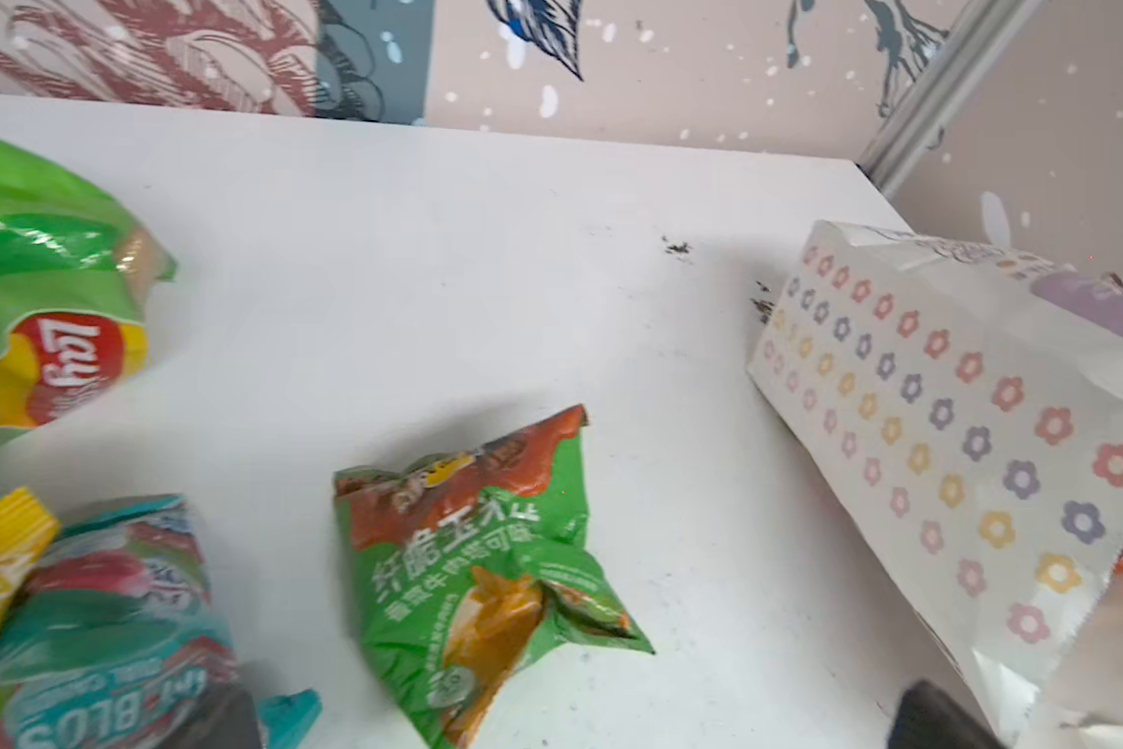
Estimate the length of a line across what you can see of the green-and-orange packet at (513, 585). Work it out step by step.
Real span ≈ 10.5 cm
Opposite edges: (358, 630), (598, 562)
Apparent span = sqrt((598 - 358)^2 + (630 - 562)^2) = 249 px
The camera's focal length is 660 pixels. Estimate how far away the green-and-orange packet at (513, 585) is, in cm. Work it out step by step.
Depth = focal length * real span / apparent span = 660 * 10.5 / 249 = 27.8 cm
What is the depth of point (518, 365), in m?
0.424
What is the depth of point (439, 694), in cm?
26.5
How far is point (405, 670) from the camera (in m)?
0.274
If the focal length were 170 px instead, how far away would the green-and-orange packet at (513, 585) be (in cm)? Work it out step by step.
Depth = focal length * real span / apparent span = 170 * 10.5 / 249 = 7.2 cm
